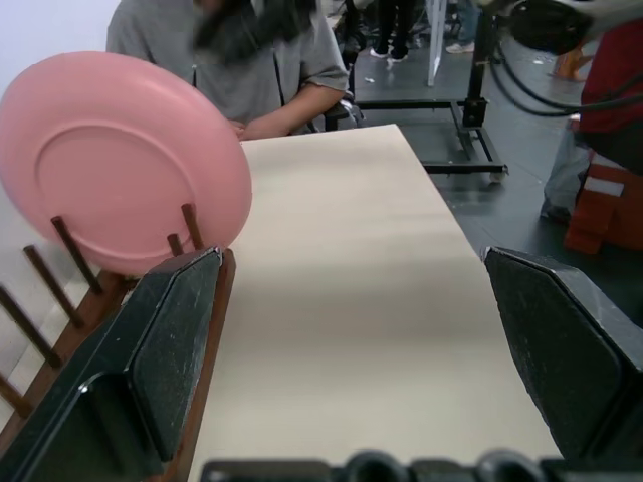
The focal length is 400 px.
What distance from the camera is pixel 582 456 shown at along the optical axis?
0.068 meters

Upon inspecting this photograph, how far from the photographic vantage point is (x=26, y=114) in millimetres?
269

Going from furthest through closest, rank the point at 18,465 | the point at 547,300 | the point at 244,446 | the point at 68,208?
the point at 68,208 → the point at 244,446 → the point at 547,300 → the point at 18,465

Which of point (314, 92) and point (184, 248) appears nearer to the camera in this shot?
point (184, 248)

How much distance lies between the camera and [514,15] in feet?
0.938

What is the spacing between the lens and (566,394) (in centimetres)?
7.2

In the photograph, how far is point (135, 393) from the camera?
0.060 m

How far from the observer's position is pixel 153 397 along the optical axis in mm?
65

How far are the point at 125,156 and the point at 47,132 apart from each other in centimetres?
5.2

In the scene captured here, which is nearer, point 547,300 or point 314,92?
point 547,300

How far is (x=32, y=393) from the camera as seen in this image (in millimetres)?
271

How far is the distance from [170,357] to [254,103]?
0.899 meters

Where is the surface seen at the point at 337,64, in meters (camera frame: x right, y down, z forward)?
(0.037, -0.414, 0.918)

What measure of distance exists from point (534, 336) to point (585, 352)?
15mm

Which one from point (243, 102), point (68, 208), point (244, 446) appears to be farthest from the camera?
point (243, 102)

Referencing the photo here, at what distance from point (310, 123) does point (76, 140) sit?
75.7 centimetres

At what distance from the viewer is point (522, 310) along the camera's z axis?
0.086 m

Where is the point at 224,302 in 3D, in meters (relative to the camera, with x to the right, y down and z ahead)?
(-0.082, 0.052, 0.338)

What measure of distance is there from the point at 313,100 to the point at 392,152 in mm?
419

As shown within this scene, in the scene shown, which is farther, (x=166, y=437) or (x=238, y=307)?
(x=238, y=307)

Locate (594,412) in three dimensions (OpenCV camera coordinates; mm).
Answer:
(45, 28, 65)

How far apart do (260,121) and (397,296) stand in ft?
2.271

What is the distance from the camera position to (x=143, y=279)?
7.6cm
